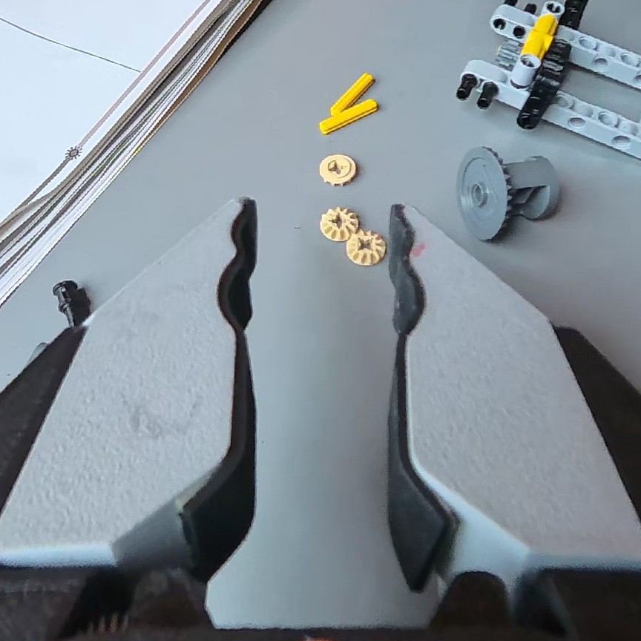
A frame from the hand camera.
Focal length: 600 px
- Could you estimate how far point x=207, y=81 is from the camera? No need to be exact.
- approx. 9 inches
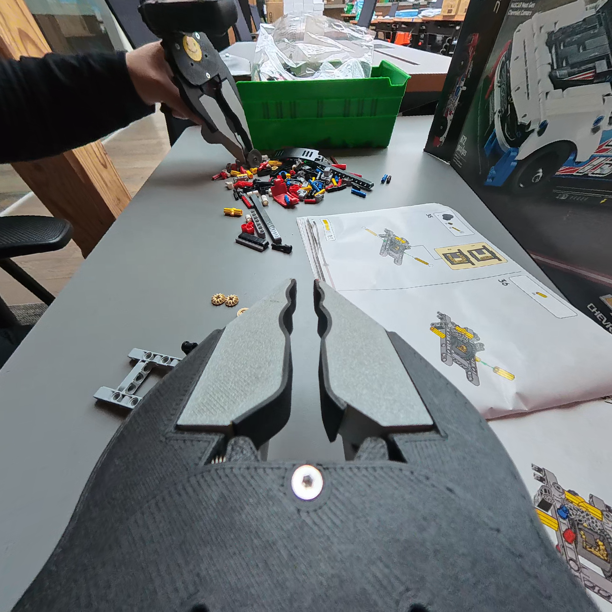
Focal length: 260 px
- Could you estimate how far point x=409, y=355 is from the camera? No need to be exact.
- approx. 3 inches
